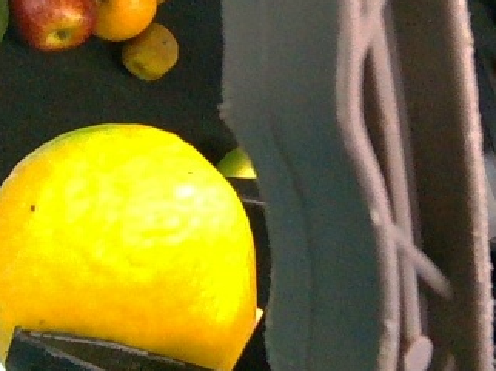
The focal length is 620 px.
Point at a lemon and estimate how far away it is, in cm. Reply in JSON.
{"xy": [117, 236], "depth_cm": 11.1}
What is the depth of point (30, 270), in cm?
11.3
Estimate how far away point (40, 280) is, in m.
0.112
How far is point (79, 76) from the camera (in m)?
0.601
